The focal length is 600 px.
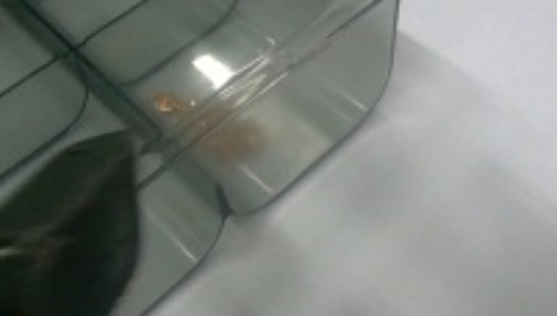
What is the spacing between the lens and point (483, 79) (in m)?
0.174

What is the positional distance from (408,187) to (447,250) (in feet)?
0.065

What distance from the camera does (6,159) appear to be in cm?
17.2

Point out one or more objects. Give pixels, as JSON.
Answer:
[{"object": "box", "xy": [59, 18]}]

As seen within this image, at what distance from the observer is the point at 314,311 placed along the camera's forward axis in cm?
14.1

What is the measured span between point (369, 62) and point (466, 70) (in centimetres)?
2.9

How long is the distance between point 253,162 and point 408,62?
58mm

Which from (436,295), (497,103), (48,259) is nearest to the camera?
(48,259)

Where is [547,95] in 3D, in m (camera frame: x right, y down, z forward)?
(0.077, -0.018, 0.169)

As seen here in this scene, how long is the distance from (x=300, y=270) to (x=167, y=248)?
3.4cm

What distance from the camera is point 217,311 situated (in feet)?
0.470

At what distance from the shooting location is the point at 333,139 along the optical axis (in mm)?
166

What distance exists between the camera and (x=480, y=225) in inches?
5.86

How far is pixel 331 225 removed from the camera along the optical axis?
0.153 m

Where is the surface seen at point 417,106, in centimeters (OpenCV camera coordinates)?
(4.0, -1.5, 17.1)

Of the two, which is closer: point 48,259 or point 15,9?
point 48,259

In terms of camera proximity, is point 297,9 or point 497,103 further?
point 297,9

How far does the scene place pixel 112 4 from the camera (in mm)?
205
